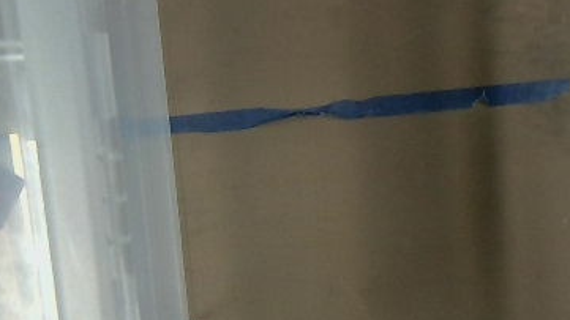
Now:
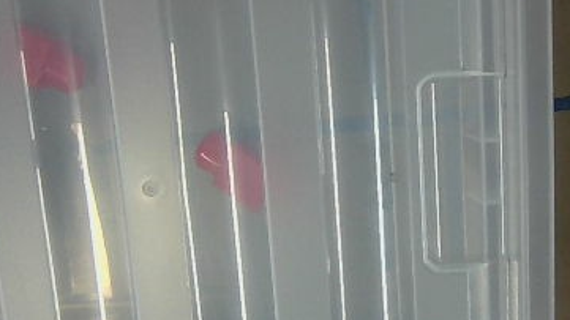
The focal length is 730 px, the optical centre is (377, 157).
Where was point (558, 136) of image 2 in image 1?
[359, 152]
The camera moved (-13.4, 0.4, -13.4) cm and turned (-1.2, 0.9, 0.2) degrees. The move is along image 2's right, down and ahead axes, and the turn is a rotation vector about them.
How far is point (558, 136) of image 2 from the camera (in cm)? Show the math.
In image 1: (359, 152)
Lens distortion: small
With the camera's turn undone = (359, 152) rotated by (1.2, -0.9, -0.2) degrees = (347, 137)
Disparity in x = 347 − 558 = -211 px
Pixels from centre = 347 − 377 = -30 px
Depth = (focal length × move right − pixels from centre × move ahead) ÷ disparity = (730 × (-13.4) − (-30) × (-13.4)) ÷ (-211) = (-9782 − 402) ÷ (-211) = -10184 ÷ (-211) = 48.3 cm
